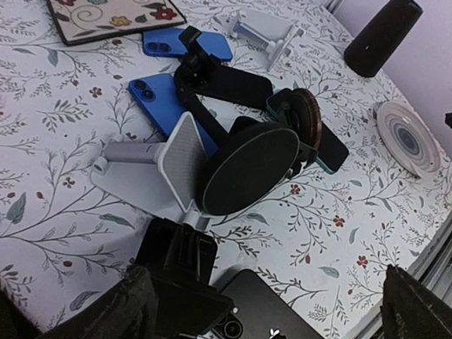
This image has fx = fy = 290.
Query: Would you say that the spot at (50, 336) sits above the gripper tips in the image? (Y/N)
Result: N.
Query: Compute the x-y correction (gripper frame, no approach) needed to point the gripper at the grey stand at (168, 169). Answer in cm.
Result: To center the grey stand at (168, 169) on the tool axis, the gripper moves 7.6 cm to the left and 2.6 cm down.
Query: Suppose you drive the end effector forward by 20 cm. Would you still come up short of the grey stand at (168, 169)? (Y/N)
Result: N
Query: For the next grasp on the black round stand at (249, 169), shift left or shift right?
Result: Going by the photo, left.
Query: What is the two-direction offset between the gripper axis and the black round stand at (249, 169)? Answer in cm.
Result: Move the gripper 1.8 cm to the left and 5.2 cm down.
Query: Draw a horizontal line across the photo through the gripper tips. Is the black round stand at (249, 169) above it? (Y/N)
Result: Y.
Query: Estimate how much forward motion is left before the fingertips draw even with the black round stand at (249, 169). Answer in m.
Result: Estimated 0.164 m.
